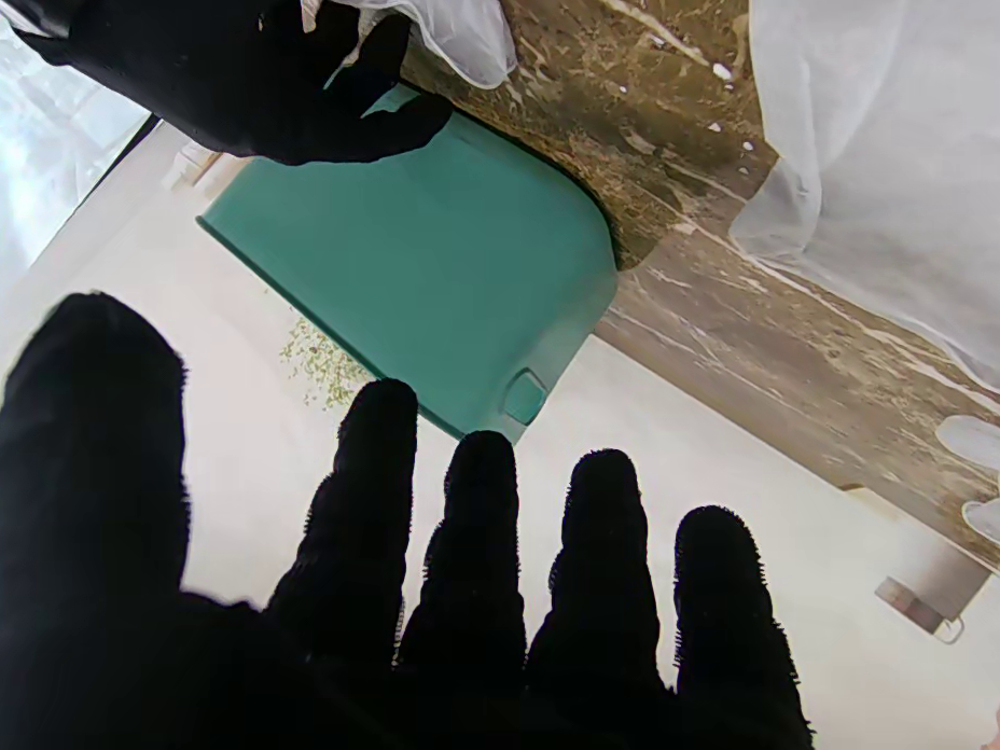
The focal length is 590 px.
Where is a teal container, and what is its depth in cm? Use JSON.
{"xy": [433, 250], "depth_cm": 31.5}
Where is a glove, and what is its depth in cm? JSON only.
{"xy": [189, 40], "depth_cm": 20.0}
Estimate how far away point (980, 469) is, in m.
0.30
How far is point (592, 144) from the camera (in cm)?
27.4
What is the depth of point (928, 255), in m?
0.18
